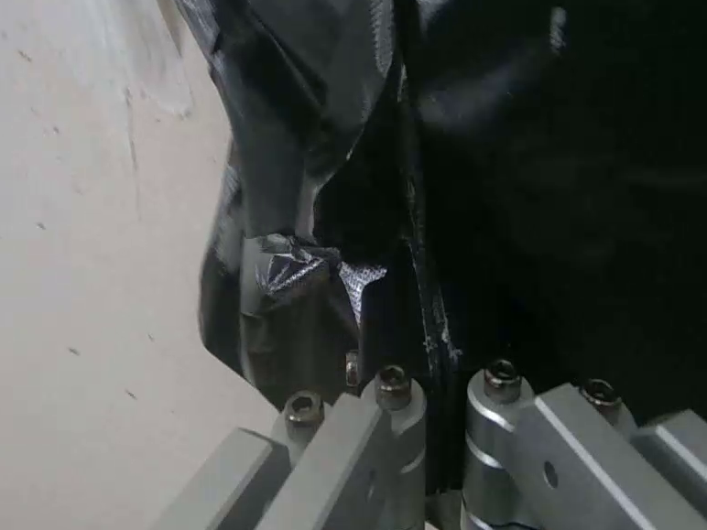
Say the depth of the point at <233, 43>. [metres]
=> 0.118 m
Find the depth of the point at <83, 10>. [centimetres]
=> 15.9 cm
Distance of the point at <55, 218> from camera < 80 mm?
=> no
